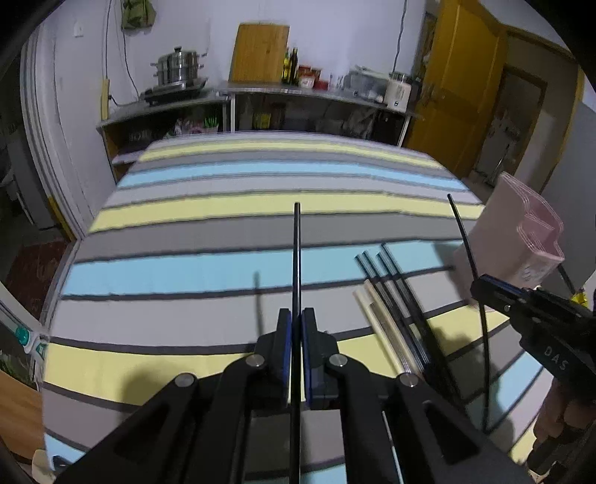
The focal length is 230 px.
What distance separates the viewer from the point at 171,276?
0.20 metres

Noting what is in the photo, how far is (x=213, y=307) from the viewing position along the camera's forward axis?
0.18m

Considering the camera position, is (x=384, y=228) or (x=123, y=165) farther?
(x=123, y=165)

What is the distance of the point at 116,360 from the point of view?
13.4cm

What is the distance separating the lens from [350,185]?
0.34m

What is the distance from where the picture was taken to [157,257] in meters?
0.21

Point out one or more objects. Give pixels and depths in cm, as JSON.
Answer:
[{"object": "striped cloth", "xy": [186, 271], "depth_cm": 20.4}]

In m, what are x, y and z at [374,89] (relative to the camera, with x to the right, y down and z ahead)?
(0.485, -1.009, 1.073)

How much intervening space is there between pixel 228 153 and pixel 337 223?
24.9cm

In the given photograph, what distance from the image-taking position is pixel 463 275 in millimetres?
229

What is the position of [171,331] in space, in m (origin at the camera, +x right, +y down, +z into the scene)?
(-0.103, 0.063, 0.164)

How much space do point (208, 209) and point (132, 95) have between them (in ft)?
4.81

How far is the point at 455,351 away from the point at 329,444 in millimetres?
151

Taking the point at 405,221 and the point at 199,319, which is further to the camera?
the point at 405,221

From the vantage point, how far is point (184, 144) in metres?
0.40

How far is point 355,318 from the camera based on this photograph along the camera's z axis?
0.19 metres

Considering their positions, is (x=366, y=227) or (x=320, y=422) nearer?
(x=320, y=422)

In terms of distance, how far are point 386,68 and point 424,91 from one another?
1.234 feet
